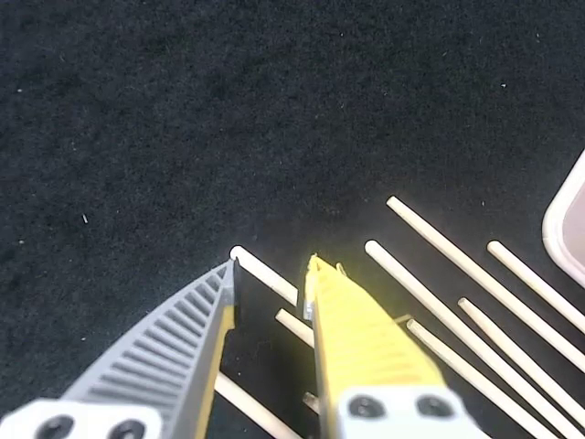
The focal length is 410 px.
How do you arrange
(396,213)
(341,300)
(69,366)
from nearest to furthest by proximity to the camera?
(341,300) < (69,366) < (396,213)

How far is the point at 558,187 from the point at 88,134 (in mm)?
205

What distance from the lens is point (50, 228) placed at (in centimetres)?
15.5

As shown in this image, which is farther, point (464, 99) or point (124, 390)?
point (464, 99)

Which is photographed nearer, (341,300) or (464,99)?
(341,300)

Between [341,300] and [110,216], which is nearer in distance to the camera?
[341,300]

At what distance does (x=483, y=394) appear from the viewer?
6.52 inches

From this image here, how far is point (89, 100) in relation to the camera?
0.546 feet

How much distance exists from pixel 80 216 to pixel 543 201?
0.642 feet

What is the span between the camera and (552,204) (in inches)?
7.37

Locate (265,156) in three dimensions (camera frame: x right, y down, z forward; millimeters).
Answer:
(-7, -24, 173)

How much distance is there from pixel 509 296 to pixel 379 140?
0.084 metres

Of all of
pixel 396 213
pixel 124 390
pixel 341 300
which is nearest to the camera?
pixel 124 390

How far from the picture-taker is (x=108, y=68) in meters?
0.170

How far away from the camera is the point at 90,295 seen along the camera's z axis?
0.501 feet

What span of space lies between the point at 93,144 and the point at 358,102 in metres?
0.111

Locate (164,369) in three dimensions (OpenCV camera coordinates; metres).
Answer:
(-0.024, 0.032, 0.087)

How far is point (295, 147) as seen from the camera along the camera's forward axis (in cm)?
17.5

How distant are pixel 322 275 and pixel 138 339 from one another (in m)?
0.054

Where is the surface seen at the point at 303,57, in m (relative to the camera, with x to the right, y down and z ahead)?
(0.009, -0.069, 0.184)

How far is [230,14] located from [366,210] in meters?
0.104

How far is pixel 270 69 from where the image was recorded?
180 millimetres

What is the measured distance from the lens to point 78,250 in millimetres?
155
